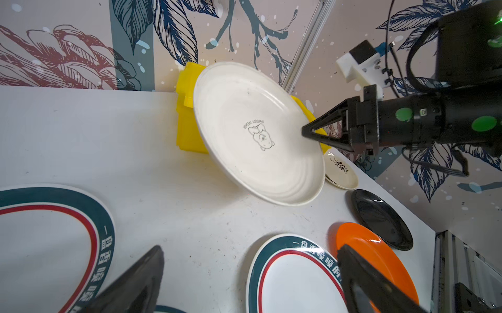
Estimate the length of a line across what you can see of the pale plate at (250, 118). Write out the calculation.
Physical size ~ 18.6 cm
Edge pixels: (202, 71), (314, 198)
Apparent size = sqrt((314 - 202)**2 + (198 - 71)**2) = 169 px
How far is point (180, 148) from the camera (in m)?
0.368
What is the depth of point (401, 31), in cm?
52.1
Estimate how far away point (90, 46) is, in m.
0.376
